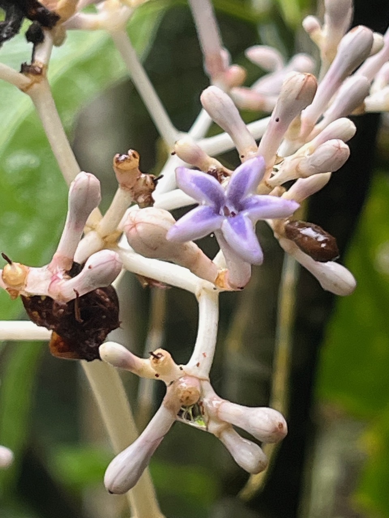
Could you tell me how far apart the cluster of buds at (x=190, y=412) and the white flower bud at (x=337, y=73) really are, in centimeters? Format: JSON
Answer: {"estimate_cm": 3.6}
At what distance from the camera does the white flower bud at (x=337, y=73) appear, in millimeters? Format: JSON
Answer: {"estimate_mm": 99}
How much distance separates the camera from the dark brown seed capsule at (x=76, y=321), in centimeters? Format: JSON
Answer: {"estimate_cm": 9.3}
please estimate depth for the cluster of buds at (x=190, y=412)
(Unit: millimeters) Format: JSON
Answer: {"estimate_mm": 94}
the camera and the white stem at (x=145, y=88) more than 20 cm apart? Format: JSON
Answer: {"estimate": false}
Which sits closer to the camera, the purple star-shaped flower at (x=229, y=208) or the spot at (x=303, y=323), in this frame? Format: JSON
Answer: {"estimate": "purple star-shaped flower at (x=229, y=208)"}
